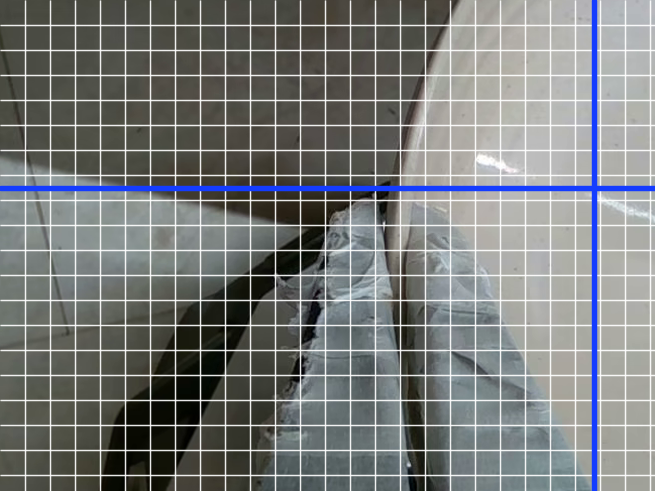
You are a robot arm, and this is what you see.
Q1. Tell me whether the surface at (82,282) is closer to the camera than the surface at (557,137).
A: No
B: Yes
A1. A: No

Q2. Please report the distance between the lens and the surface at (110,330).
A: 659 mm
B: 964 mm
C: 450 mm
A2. A: 659 mm

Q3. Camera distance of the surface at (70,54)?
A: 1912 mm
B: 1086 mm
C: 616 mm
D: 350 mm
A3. C: 616 mm

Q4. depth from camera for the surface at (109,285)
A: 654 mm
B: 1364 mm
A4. A: 654 mm

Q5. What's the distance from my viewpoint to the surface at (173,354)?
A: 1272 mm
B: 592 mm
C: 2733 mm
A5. B: 592 mm

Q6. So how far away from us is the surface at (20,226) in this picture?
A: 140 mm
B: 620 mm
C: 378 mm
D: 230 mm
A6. B: 620 mm

